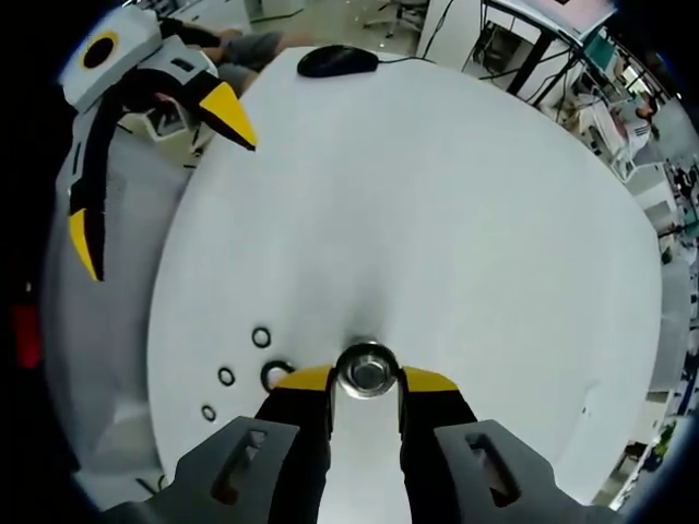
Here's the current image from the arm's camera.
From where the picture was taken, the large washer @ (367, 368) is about 11.5 centimeters away.
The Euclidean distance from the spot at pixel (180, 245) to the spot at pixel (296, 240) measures 12.7 centimeters.
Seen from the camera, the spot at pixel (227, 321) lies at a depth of 17.3 centimeters.
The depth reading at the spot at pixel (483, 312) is 18.0 centimeters.
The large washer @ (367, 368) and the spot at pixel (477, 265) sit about 13.6 centimeters from each other.
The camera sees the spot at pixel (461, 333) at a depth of 17.7 centimeters.
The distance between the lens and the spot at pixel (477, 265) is 18.7 centimeters.
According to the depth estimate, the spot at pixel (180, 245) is 18.3 centimeters from the camera.
